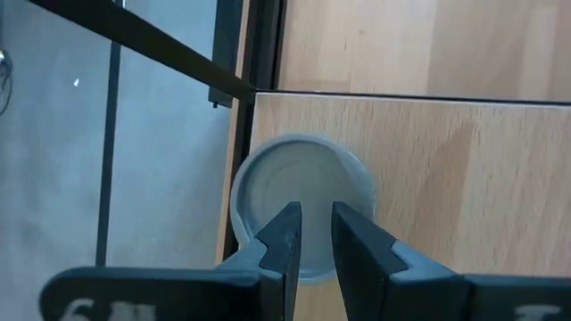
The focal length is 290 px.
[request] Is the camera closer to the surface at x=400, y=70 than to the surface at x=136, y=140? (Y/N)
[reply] Y
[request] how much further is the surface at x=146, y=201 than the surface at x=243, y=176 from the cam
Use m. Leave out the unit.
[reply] 1.28
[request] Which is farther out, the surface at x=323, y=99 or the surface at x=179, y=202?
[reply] surface at x=179, y=202
